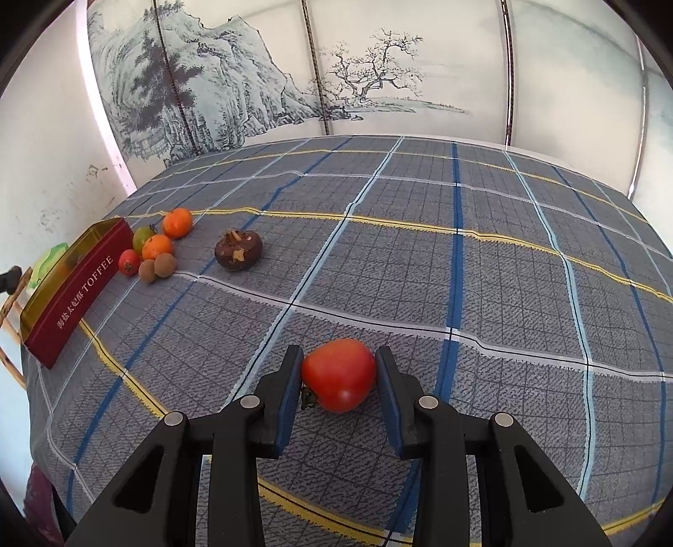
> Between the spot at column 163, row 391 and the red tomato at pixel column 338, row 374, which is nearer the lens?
red tomato at pixel column 338, row 374
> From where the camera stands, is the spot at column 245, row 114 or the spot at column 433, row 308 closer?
spot at column 433, row 308
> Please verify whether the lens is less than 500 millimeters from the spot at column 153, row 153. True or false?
false
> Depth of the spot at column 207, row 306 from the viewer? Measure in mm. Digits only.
184
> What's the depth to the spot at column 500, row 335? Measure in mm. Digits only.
133
